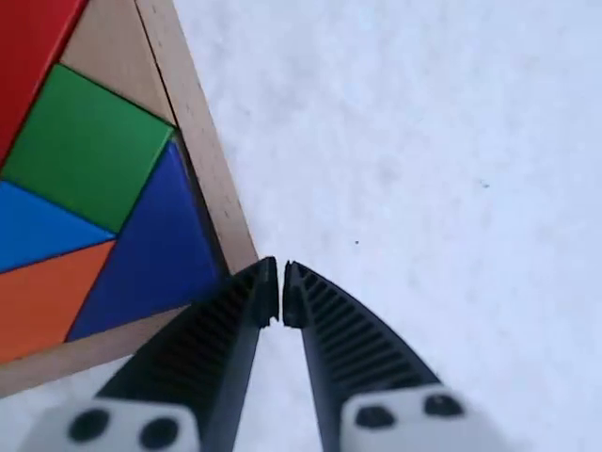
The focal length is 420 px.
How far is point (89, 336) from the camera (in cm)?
12.4
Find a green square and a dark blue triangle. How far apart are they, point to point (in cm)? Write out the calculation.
Green square: pixel (87, 151), depth ≈ 11.9 cm
Dark blue triangle: pixel (162, 266), depth ≈ 12.5 cm
Offset across the image ≈ 3.8 cm
Depth offset = 12.5 − 11.9 = 0.6 cm
Straight-line distance = √(offset across the image² + depth offset²) = √(3.8² + 0.6²) = 3.8 cm
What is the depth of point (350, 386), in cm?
8.5
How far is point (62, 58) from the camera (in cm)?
11.8
